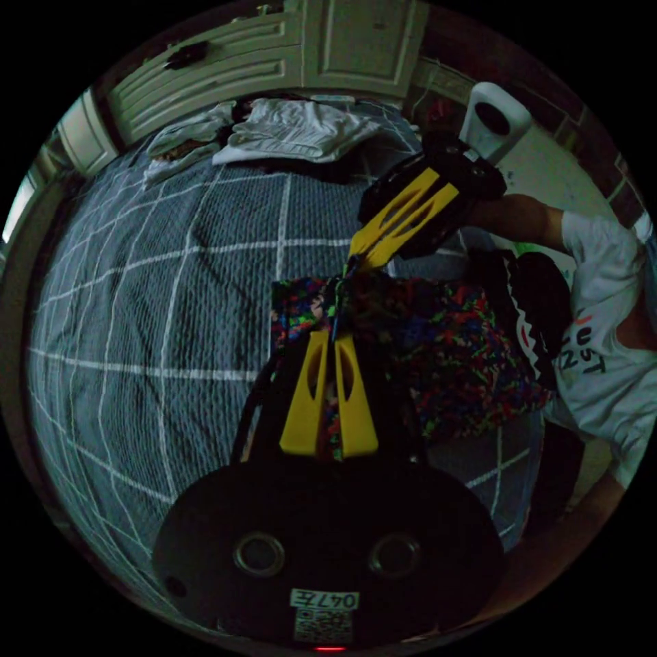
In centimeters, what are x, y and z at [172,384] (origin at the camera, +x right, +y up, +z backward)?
(-21.5, -6.9, -20.1)

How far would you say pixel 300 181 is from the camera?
1.003 feet

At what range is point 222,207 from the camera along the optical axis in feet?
0.911

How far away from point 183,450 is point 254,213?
14.93 inches

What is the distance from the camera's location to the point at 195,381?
8.13 inches

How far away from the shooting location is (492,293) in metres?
0.265

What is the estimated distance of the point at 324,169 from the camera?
290mm

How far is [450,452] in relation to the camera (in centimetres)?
20.7

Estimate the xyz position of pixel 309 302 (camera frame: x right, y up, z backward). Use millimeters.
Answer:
(-27, 39, -238)

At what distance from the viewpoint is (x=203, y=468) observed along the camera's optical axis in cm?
17.7

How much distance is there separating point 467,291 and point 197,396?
425 mm

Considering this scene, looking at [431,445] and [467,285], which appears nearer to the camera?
[431,445]

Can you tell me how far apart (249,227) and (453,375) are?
0.377m

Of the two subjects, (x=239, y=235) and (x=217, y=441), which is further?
(x=239, y=235)

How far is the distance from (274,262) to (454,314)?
0.276 meters

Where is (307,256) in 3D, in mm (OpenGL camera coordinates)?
(-34, 112, -266)

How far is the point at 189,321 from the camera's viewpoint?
0.744 feet

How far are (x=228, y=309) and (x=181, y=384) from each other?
0.398 feet

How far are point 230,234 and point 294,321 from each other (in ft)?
0.636

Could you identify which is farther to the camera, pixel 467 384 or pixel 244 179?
pixel 244 179

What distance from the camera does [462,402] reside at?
0.692ft
